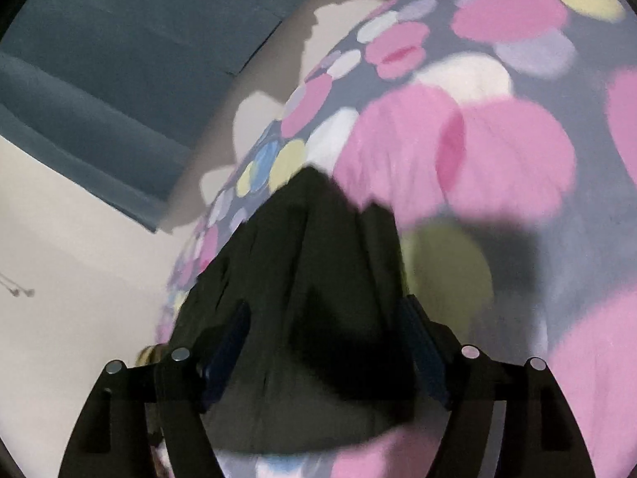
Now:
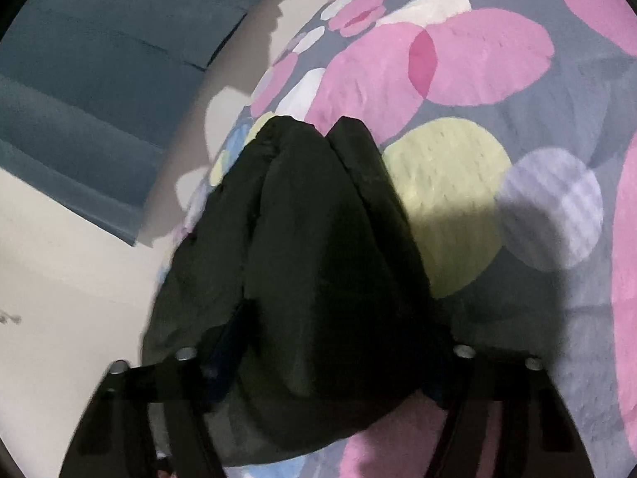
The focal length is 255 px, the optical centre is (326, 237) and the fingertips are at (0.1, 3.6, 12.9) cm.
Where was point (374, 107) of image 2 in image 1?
[401, 187]
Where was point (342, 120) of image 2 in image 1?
[373, 210]
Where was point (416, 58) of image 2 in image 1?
[447, 149]
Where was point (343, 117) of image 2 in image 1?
[373, 202]
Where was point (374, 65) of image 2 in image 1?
[407, 137]
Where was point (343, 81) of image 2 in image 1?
[376, 146]
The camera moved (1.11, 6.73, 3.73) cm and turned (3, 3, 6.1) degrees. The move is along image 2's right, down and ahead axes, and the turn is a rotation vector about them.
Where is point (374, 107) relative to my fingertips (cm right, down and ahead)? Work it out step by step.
Same point in image 1: (401, 187)
Lens distortion: too large to triangulate
Estimated depth ≈ 18.0 cm
Right of the camera ≈ 3.8 cm
Down from the camera ≈ -10.3 cm
Offset = (right, down, depth) - fingertips = (3.8, -10.3, 18.0) - (0.1, 3.6, 12.9) = (3.7, -13.9, 5.1) cm
Between the fingers? no
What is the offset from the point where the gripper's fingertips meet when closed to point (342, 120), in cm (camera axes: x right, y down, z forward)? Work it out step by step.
Same point in image 1: (373, 210)
Lens distortion: too large to triangulate
Estimated depth ≈ 17.2 cm
Right of the camera ≈ 1.2 cm
Down from the camera ≈ -8.6 cm
Offset = (right, down, depth) - fingertips = (1.2, -8.6, 17.2) - (0.1, 3.6, 12.9) = (1.1, -12.2, 4.3) cm
Between the fingers? no
